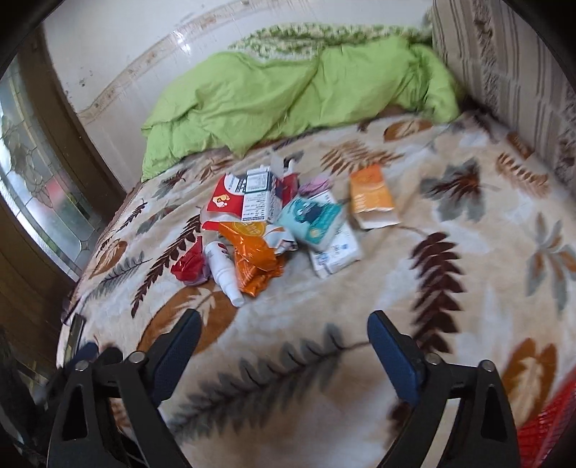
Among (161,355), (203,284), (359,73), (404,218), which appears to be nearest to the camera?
(161,355)

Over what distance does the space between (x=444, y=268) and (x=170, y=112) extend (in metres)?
0.762

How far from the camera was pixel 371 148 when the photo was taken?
0.373m

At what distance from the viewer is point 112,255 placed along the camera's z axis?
41.9 cm

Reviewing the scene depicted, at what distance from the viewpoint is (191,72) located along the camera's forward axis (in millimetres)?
518

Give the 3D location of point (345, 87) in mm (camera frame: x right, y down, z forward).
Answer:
(162, -423, 452)

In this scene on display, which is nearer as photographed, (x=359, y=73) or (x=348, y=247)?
(x=348, y=247)

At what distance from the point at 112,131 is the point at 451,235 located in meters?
1.422

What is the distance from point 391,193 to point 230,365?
0.930ft

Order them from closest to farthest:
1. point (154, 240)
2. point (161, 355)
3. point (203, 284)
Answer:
point (161, 355) → point (203, 284) → point (154, 240)

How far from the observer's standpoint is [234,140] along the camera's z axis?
0.507m

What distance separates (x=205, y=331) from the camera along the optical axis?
0.219 metres

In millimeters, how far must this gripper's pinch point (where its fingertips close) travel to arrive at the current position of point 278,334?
78

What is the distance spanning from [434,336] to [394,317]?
0.136 feet

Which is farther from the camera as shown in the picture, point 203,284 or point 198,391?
point 203,284

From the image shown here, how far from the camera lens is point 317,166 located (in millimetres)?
384

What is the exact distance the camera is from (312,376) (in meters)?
0.158

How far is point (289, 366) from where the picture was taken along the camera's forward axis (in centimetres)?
16.9

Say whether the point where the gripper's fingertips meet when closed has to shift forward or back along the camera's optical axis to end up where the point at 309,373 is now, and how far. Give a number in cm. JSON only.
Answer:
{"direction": "forward", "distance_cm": 3.1}

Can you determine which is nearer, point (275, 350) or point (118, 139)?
point (275, 350)

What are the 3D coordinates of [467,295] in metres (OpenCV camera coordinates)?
(0.168, 0.043, 0.148)

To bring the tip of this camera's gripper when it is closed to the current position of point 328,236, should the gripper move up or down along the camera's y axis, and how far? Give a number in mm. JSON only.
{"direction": "up", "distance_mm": 49}

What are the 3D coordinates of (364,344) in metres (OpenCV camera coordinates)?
(0.067, 0.079, 0.162)

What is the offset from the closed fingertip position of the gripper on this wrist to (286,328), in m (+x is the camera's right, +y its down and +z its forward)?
(0.001, 0.037, 0.067)

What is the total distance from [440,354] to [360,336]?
2.90 inches

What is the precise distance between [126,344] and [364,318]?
0.309 meters

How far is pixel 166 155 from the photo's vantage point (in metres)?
0.607
